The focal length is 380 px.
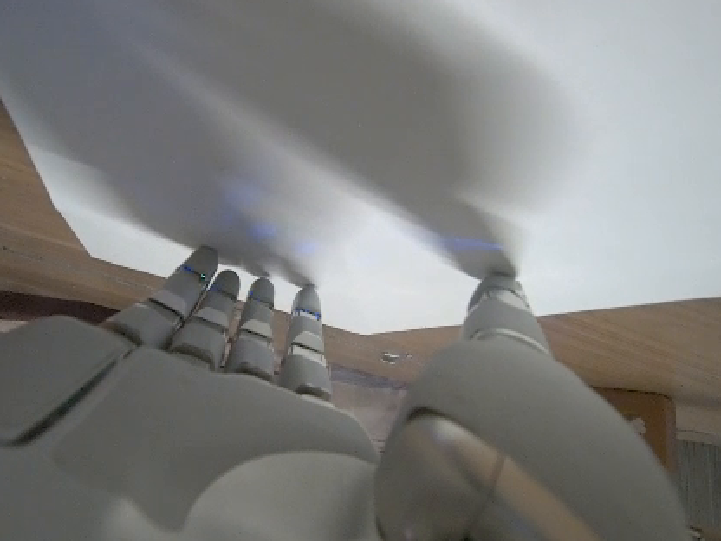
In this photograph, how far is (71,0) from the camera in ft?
0.211

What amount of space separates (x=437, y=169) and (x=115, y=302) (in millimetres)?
466

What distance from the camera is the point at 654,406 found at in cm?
34.3

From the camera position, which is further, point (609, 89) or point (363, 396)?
point (363, 396)

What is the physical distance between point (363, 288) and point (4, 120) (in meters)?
0.156

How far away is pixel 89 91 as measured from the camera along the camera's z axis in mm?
86

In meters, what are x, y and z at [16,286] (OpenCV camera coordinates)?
(-0.463, 0.020, 0.457)

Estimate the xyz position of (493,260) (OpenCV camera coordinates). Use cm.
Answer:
(4.6, -0.3, 14.5)

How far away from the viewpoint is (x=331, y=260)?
0.563 feet

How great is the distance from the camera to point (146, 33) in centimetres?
6.9

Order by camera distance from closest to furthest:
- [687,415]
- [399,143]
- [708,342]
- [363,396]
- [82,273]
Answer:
1. [399,143]
2. [708,342]
3. [82,273]
4. [687,415]
5. [363,396]

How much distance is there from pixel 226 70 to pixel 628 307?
16.7cm

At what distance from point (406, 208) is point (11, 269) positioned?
44.9cm

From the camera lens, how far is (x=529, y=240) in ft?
0.413

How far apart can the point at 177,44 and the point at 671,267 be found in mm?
145

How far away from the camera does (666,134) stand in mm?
79

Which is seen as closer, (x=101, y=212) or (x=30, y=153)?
(x=30, y=153)

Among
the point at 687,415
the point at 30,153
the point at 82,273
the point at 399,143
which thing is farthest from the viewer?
the point at 687,415

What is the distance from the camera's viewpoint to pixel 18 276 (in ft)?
1.298

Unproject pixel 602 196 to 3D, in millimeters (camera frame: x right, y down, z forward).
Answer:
(56, -16, 100)

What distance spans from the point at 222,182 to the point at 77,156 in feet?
0.162

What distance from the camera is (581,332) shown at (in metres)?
0.210
